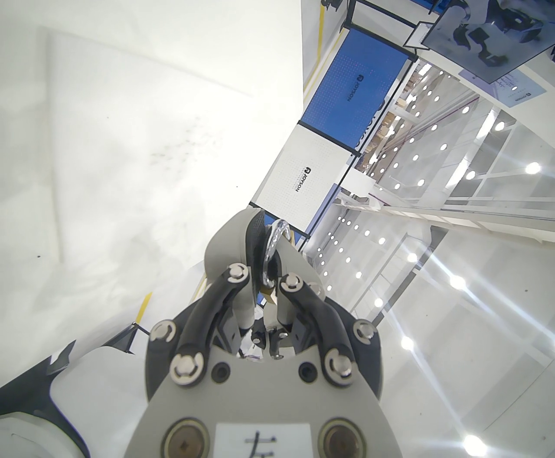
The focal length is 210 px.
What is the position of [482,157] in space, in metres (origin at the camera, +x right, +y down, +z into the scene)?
(6.285, -2.133, 5.691)

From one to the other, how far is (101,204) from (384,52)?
4.007 meters

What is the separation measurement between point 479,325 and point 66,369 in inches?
329.59

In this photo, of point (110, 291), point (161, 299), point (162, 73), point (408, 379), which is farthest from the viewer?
point (408, 379)

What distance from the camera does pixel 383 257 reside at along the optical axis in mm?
8617

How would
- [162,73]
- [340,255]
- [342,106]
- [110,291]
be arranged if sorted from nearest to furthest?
[162,73]
[110,291]
[342,106]
[340,255]

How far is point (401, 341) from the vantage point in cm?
708.5

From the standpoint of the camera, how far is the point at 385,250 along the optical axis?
28.474 feet

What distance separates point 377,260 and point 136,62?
1001.5 cm

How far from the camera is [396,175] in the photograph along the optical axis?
898.0 centimetres

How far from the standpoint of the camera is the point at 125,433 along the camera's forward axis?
1.137 ft

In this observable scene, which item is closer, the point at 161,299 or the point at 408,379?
the point at 161,299

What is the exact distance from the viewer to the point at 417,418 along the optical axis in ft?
18.853

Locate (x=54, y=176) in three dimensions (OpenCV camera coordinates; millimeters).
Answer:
(-161, -40, 144)

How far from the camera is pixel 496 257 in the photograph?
17.329 ft

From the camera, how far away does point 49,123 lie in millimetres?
123

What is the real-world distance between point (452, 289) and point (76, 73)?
8.694m

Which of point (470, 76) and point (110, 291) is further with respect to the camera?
point (470, 76)

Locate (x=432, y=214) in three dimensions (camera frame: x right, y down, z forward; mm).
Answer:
(5452, -514, 6765)

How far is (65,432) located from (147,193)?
0.482 meters

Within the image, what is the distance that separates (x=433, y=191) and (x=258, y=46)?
8.822 m

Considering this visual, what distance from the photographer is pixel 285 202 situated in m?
3.402

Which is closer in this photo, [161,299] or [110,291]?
[110,291]
